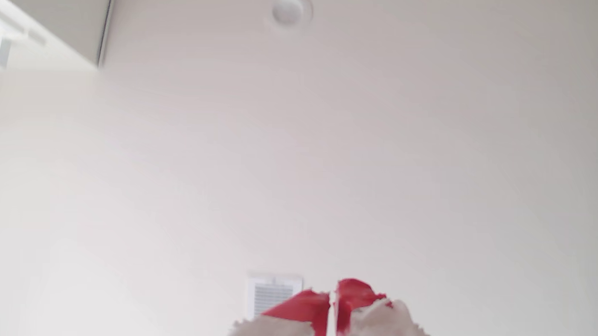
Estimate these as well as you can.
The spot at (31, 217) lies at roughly 938 mm from the camera.
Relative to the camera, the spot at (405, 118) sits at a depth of 938 mm.
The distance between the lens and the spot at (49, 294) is 930 mm.
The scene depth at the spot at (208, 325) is 920 mm.
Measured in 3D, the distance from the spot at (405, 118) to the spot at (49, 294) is 775 mm.
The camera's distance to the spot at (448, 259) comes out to 923 mm.
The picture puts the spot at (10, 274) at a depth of 935 mm.
